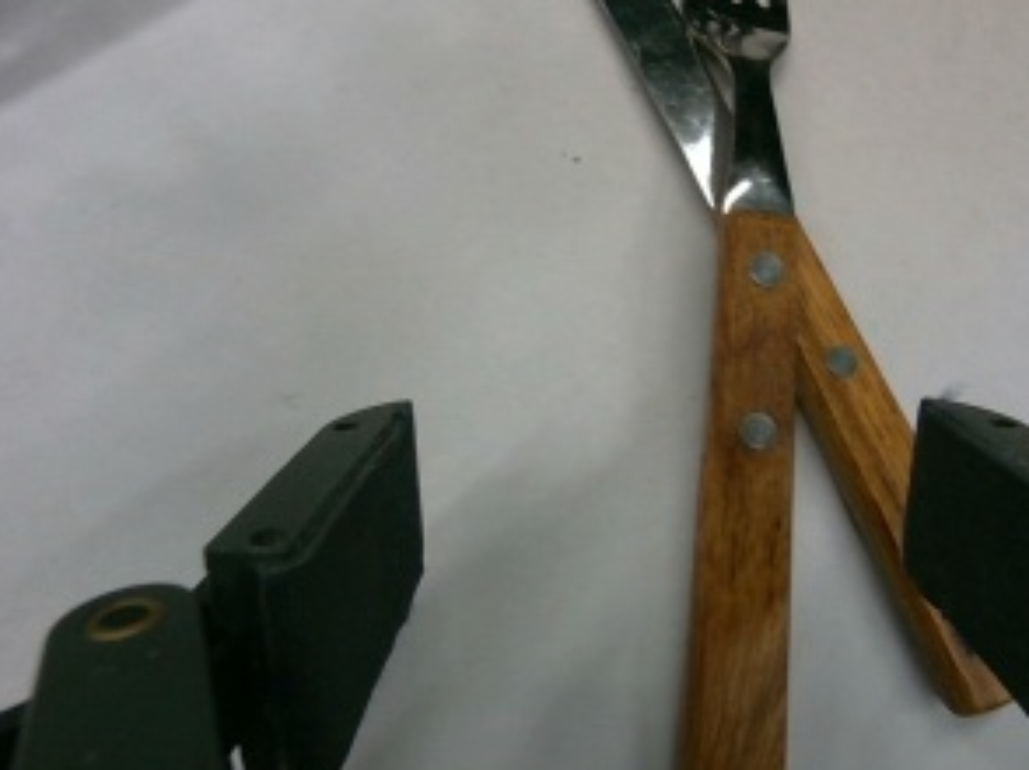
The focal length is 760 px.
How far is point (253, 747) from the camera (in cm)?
6.7
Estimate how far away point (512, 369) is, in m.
0.136
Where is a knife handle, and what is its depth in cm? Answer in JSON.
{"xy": [733, 761], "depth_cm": 11.3}
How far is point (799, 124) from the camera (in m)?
0.160
